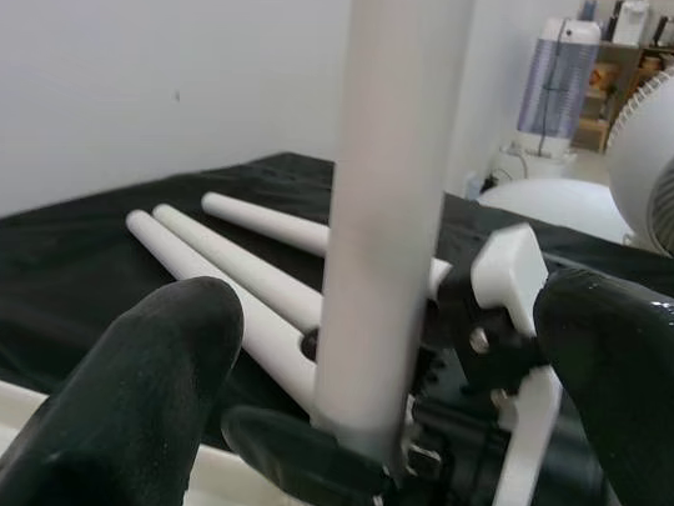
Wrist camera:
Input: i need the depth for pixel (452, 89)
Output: Approx. 14 cm.
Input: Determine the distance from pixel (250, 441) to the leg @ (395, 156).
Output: Approx. 10 cm.
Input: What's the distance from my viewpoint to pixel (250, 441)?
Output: Approx. 16 cm.
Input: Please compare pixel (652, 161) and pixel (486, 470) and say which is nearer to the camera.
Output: Pixel (486, 470).
